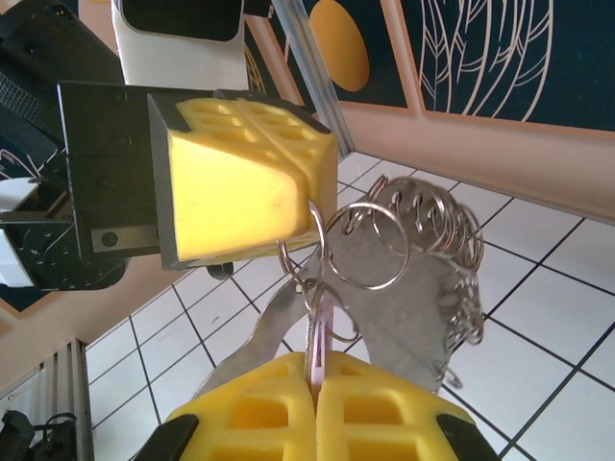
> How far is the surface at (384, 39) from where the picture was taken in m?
Around 0.626 m.
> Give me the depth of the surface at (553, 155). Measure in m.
Around 0.507 m.
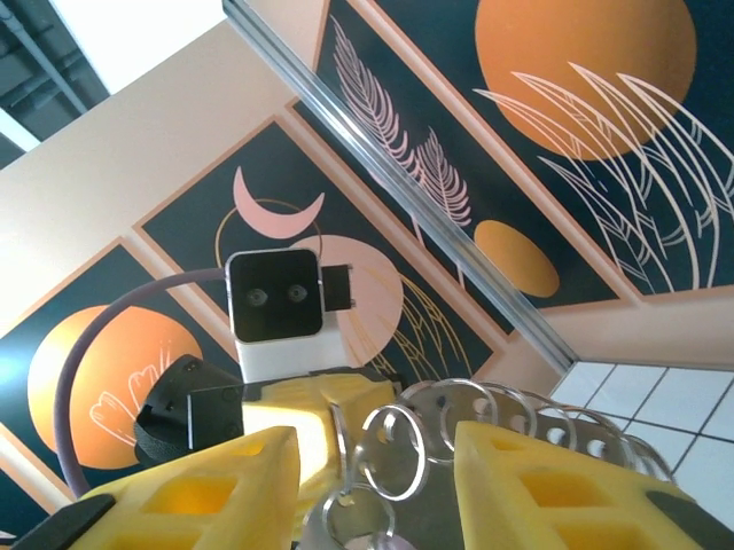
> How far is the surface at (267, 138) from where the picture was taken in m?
Around 0.833 m.
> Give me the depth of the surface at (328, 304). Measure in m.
Around 0.217 m.
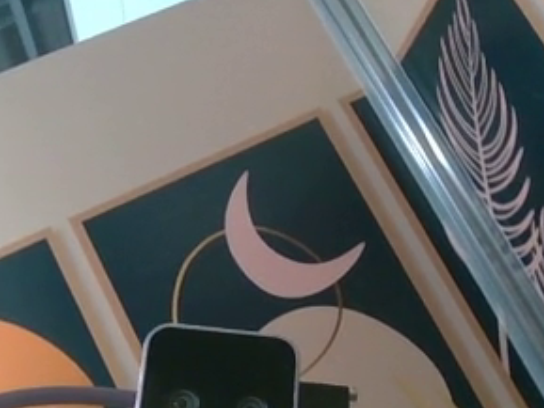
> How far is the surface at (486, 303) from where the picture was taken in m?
Around 0.860 m.
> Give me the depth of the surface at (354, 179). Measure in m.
Around 0.888 m.
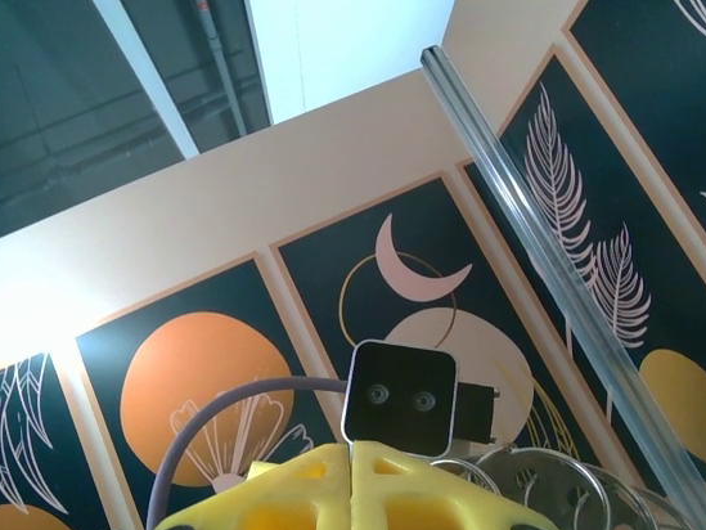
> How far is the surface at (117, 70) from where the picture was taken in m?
Around 2.694 m.
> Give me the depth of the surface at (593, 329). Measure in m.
Around 0.805 m.
